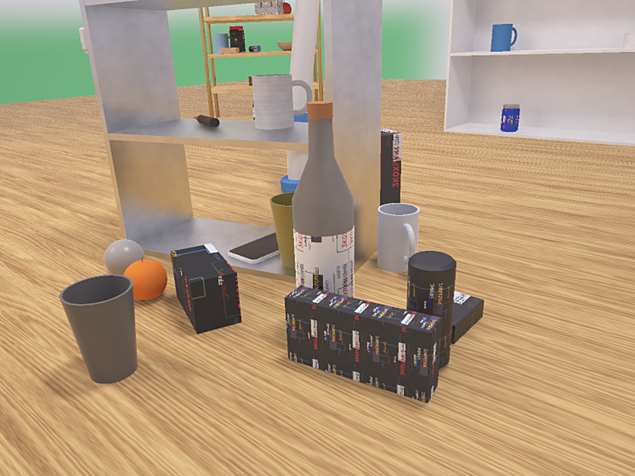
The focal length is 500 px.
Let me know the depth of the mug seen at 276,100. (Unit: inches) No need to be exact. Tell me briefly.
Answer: 34 inches.
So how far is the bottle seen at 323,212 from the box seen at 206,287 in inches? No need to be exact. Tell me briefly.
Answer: Around 8 inches.
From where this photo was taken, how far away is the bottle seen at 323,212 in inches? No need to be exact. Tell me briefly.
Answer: The bottle seen at 323,212 sits about 23 inches away.
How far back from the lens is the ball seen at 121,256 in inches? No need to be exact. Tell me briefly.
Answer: It's roughly 33 inches from the lens.
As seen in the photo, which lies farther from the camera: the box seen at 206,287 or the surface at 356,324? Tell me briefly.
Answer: The farther one is the box seen at 206,287.
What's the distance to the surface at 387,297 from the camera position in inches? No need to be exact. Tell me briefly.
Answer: Somewhere near 30 inches.
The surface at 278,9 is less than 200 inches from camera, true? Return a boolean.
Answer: true
